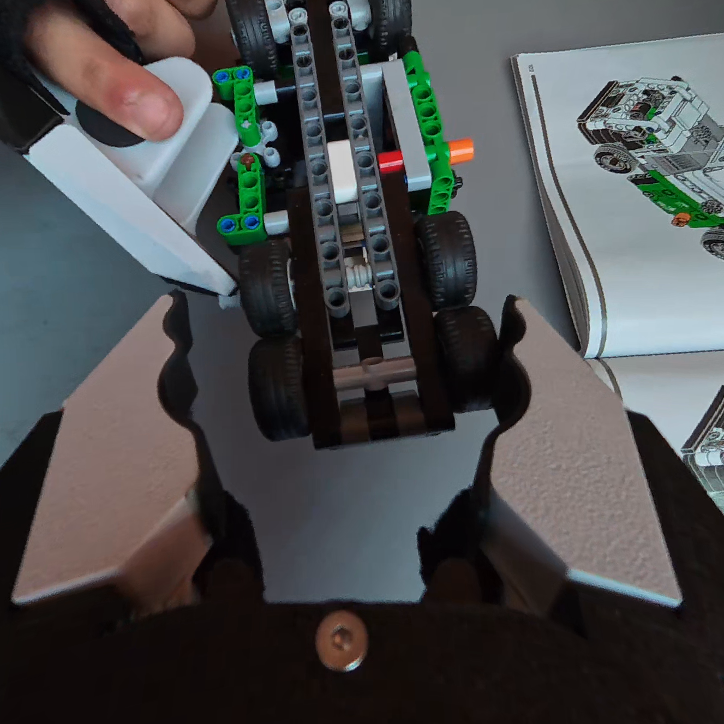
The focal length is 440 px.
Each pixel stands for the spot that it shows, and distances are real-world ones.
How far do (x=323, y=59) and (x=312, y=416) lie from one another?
0.431 ft

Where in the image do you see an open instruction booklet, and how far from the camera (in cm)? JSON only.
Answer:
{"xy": [704, 181], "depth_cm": 22.2}

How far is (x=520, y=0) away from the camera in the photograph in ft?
0.888

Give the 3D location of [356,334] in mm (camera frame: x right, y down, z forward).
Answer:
(-2, -10, 136)

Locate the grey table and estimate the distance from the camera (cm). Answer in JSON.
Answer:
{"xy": [24, 323], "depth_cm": 23.1}

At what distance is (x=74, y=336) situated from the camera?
228 mm

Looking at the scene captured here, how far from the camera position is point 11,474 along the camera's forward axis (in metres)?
0.073

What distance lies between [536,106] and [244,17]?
16.9 cm

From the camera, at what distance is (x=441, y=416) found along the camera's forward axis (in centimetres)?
12.4

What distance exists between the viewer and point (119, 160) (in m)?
0.128

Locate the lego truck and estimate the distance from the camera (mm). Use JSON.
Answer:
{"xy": [353, 181], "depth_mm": 143}

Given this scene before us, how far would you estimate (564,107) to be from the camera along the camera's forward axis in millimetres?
242

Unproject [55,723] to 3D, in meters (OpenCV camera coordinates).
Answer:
(-0.030, 0.035, 0.045)

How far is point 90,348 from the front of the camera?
22.5 centimetres

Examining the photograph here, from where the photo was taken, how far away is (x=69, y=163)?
0.117m
